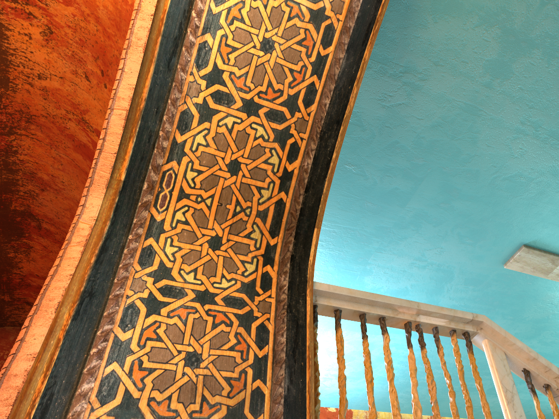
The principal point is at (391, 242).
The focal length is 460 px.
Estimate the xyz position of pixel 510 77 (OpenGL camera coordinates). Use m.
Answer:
(0.86, 1.23, -3.45)

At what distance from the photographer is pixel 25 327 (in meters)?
1.89

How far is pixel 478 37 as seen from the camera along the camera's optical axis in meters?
3.20

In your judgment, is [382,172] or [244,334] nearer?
[244,334]

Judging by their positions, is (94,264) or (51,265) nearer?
(94,264)

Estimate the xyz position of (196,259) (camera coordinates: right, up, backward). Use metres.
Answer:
(-1.02, -0.09, -2.44)

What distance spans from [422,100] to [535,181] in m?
1.43

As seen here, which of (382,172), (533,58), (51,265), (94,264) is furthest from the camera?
(51,265)

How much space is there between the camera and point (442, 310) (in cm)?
309

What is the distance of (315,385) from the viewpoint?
2.40m

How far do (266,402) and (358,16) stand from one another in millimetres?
2144

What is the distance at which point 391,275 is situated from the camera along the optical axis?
4941mm

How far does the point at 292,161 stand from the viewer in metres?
2.77

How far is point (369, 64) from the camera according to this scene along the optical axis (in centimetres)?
323

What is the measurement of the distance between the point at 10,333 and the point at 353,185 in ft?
16.5

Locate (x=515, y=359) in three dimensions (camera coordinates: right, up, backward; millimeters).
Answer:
(869, -811, -3220)

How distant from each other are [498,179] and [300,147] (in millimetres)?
2041

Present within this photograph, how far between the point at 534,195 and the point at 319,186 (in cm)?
235

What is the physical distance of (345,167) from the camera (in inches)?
151

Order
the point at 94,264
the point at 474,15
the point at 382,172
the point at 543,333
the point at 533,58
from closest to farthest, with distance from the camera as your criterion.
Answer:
the point at 94,264 < the point at 474,15 < the point at 533,58 < the point at 382,172 < the point at 543,333

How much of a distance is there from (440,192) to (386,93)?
3.69 ft

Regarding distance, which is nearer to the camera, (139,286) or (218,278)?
(139,286)

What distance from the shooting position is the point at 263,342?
2303mm
